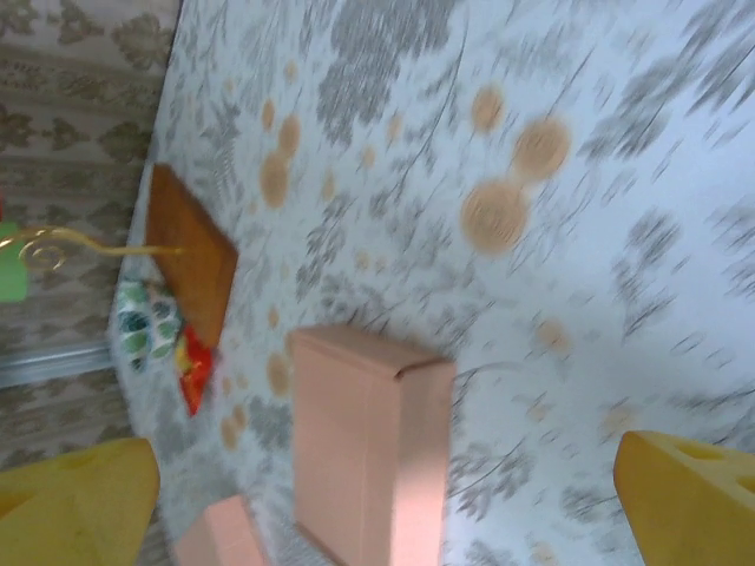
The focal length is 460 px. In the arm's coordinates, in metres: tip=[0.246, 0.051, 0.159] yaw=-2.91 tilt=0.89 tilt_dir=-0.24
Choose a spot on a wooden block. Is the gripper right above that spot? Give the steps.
Wooden block: at (197, 274)
Going straight down, the gripper lands at: (645, 344)
Error right in the image ≈ -0.424 m
Error up in the image ≈ 0.019 m
Image right, in the arm's axes = (cos(yaw), sin(yaw)) = (cos(-2.91), sin(-2.91)) = (-0.973, -0.230)
Image up, in the arm's axes = (-sin(yaw), cos(yaw)) = (0.230, -0.973)
Move = error right × image right + error up × image up = -0.424 × (-0.973, -0.230) + 0.019 × (0.230, -0.973) = (0.417, 0.079) m
Target = tip + move = (0.246, 0.051) + (0.417, 0.079) = (0.663, 0.130) m
Length of the move = √(0.417² + 0.079²) = 0.424 m
Lined up (within 0.02 m)? 0.424 ≥ 0.02, so no
